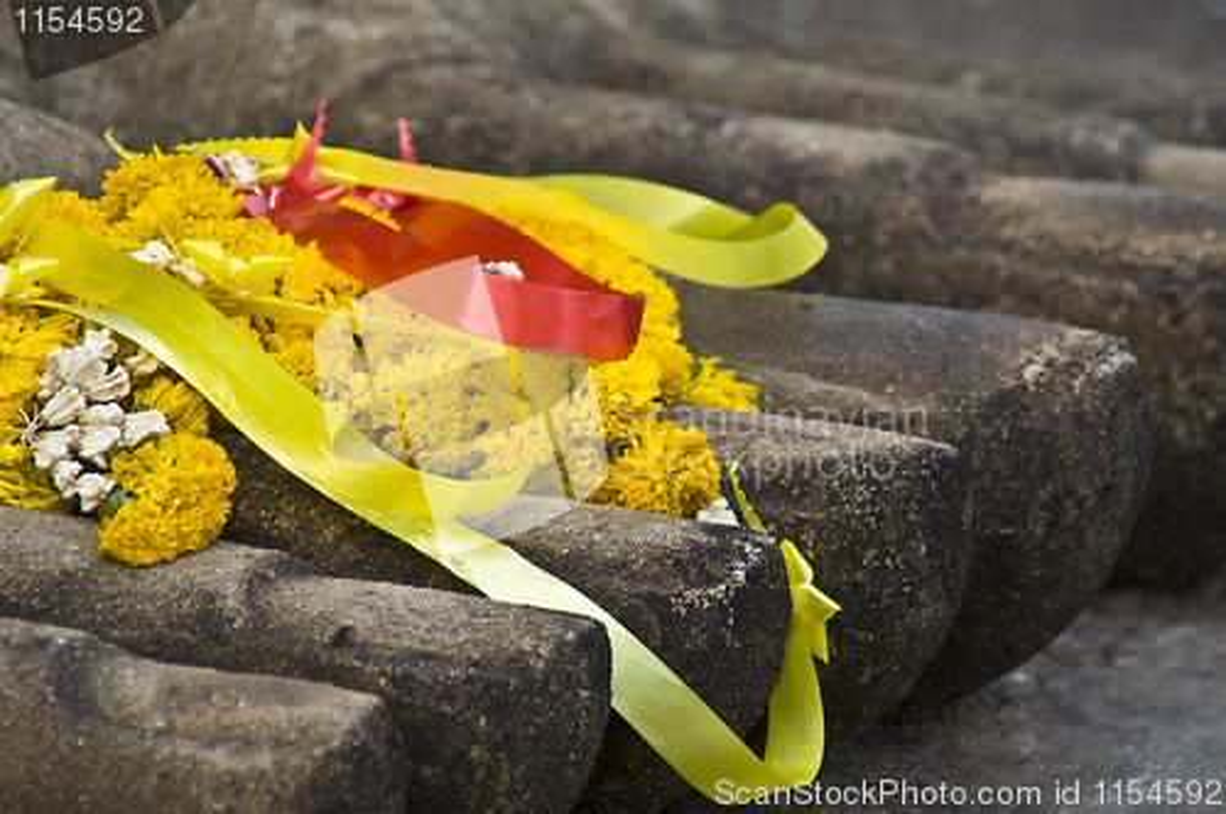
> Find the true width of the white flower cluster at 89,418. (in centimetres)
4.0 cm
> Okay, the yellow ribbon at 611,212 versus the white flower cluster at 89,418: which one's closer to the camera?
the white flower cluster
